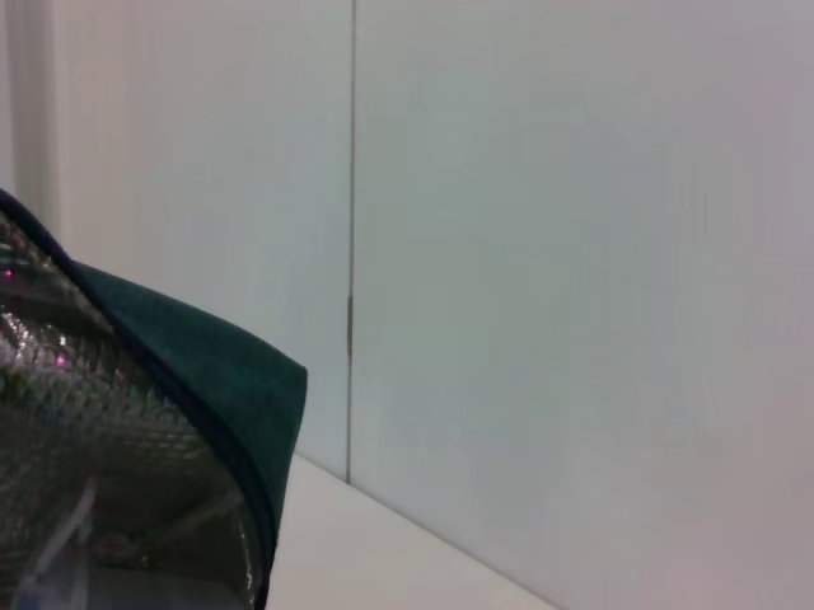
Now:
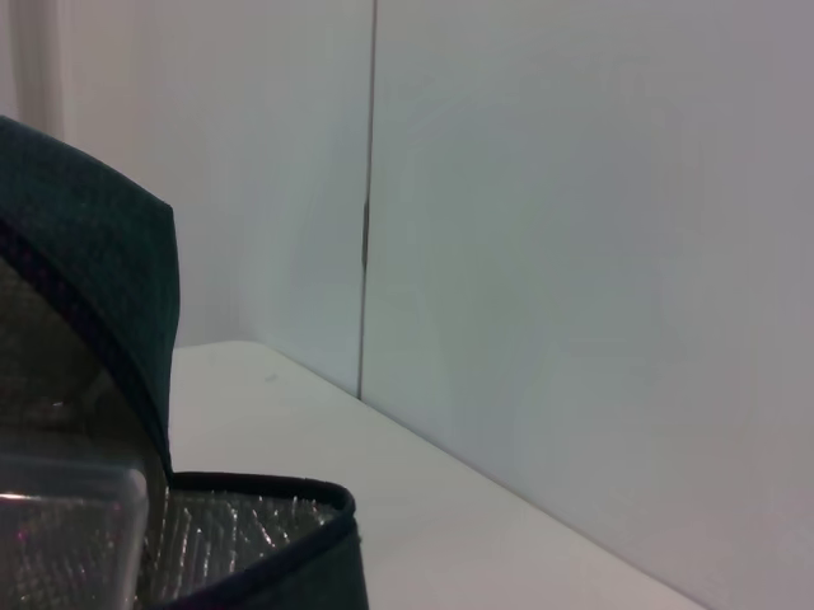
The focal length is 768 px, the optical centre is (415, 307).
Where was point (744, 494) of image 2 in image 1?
[706, 560]
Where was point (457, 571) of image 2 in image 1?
out of view
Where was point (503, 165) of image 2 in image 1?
[471, 261]
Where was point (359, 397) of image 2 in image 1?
[349, 481]
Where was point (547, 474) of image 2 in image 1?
[528, 549]
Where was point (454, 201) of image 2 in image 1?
[430, 293]
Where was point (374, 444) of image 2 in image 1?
[364, 526]
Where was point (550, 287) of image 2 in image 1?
[519, 371]
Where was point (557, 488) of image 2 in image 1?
[538, 563]
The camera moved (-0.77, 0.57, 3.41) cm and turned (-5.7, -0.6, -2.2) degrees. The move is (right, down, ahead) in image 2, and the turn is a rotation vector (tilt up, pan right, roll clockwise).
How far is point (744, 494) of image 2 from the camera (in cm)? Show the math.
In image 1: (706, 560)
Lens distortion: small
Without the rotation = (706, 560) rotated by (5.7, 0.6, 2.2) degrees = (699, 489)
Parallax in x = 699 - 744 = -45 px
Pixels from centre = 699 - 415 = 284 px
Depth = (focal length · move right - pixels from centre · move ahead) / parallax = (768 · (-0.77) - 284 · 3.41) / (-45) = (-591.36 - 968.44) / (-45) = -1559.8 / (-45) = 34.7 cm
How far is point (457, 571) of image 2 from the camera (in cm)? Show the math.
In image 1: out of view, so can't triangulate
Depth ≈ 39.5 cm
